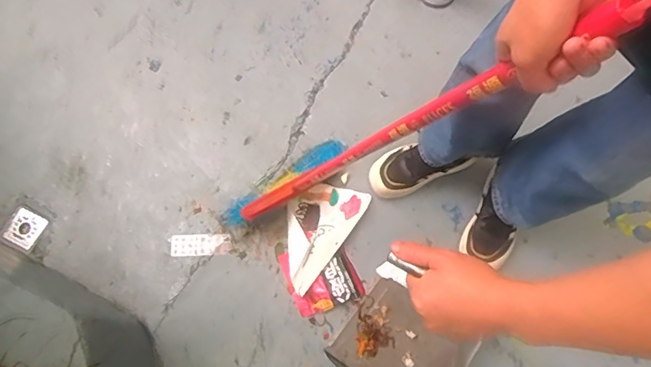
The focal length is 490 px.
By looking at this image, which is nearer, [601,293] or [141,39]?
[601,293]

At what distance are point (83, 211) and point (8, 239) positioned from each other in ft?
0.601

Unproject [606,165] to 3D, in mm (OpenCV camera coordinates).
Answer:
(389, -25, 676)

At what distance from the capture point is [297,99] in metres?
1.236

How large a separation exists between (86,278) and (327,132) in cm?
65.8

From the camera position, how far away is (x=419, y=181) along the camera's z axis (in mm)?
1130

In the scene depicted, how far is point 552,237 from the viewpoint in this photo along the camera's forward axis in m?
1.122

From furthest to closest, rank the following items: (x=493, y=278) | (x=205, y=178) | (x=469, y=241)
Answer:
(x=205, y=178) > (x=469, y=241) > (x=493, y=278)

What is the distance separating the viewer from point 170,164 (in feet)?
3.975

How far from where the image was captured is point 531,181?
892 millimetres

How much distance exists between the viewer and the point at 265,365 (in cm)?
105.7

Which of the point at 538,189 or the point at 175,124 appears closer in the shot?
the point at 538,189

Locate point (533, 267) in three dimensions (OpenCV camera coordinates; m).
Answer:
(0.471, 0.191, 1.109)

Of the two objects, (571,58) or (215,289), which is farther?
(215,289)

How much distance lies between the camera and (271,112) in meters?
1.229

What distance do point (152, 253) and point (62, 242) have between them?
22.6 cm

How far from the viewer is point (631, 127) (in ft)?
2.035

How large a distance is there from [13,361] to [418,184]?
845mm

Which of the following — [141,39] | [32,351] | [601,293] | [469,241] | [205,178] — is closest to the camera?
[601,293]

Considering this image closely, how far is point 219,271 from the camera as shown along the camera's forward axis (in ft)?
3.711

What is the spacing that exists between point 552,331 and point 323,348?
29.43 inches

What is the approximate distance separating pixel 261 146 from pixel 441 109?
0.736m

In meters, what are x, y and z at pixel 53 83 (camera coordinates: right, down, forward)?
(-0.716, -0.263, 1.287)
